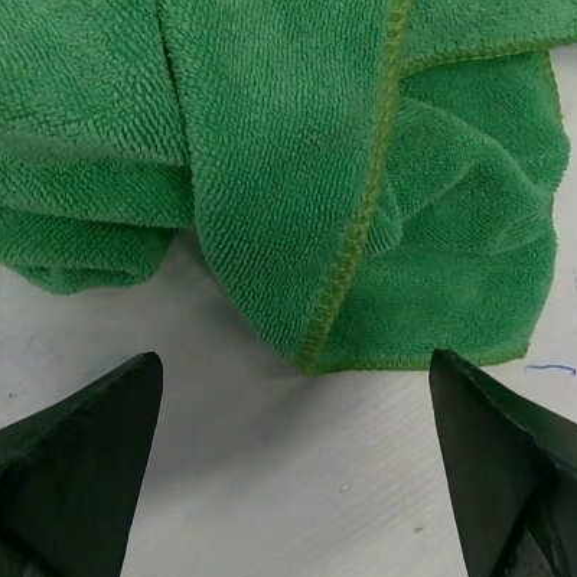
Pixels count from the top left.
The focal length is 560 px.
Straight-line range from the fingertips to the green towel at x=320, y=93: seven centimetres.
